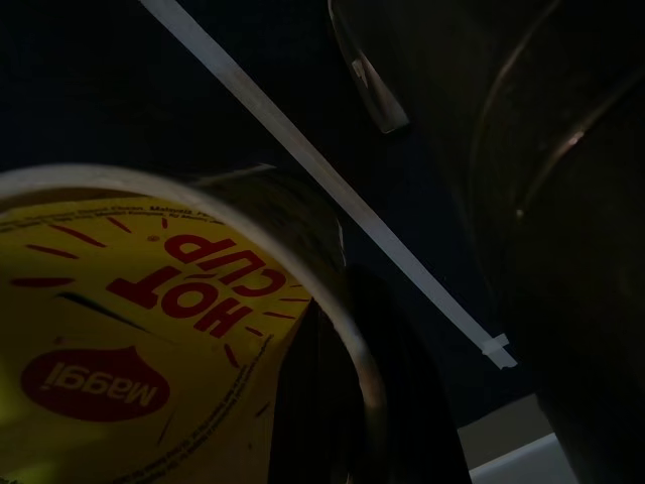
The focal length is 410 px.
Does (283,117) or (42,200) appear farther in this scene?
(283,117)

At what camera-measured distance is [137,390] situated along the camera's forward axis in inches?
4.02

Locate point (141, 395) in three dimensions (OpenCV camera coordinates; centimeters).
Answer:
(-4.7, 4.0, 10.3)

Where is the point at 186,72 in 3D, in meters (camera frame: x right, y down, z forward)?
(-0.164, -0.197, 0.482)

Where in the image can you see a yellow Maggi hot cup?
(121,334)

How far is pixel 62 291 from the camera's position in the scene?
0.086 meters

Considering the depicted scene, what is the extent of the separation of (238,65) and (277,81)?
5.0cm

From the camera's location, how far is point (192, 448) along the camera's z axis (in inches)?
4.13

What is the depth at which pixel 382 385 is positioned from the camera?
62 millimetres

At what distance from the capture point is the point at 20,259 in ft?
0.247

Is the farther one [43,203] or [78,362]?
[78,362]

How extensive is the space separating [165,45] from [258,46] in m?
0.106

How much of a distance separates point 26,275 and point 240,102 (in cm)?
46.6

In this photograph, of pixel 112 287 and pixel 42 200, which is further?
pixel 112 287

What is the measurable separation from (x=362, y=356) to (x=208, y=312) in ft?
0.213

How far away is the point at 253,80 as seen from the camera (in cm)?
49.8

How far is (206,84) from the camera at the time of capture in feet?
1.604

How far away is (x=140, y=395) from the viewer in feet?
0.336
